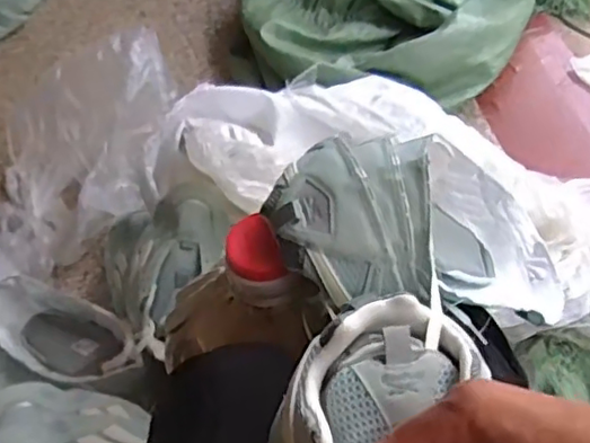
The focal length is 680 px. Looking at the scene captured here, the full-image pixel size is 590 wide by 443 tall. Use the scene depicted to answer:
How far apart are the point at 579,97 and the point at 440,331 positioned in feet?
3.026

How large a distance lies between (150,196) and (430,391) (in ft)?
2.068

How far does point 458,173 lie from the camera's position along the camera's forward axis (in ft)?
1.991

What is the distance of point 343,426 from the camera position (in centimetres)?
37.5

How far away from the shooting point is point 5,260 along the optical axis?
1.028m

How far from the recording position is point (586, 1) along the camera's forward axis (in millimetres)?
1332

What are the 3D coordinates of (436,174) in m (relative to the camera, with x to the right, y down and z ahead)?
(0.127, -0.042, 0.604)

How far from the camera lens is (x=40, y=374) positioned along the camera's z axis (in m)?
0.893

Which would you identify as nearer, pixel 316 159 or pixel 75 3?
pixel 316 159

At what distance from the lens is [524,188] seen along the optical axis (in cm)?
79.1

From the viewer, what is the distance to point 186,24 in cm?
142.9

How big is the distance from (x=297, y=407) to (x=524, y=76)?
3.344 ft

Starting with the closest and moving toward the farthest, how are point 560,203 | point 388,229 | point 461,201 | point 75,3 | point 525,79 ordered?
point 388,229, point 461,201, point 560,203, point 525,79, point 75,3

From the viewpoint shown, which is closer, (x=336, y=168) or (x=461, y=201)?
(x=336, y=168)

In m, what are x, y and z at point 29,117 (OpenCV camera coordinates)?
(-0.419, -0.166, 1.140)

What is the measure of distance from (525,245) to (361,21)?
0.739 metres

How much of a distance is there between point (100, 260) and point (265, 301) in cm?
58.2

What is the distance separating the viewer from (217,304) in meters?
0.565

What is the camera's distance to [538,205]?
78.6cm

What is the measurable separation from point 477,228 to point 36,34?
1.137 meters

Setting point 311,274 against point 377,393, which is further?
point 311,274

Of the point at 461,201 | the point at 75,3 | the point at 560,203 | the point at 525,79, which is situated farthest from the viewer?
the point at 75,3

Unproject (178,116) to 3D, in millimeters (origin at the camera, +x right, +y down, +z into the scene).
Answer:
(-155, -142, 948)
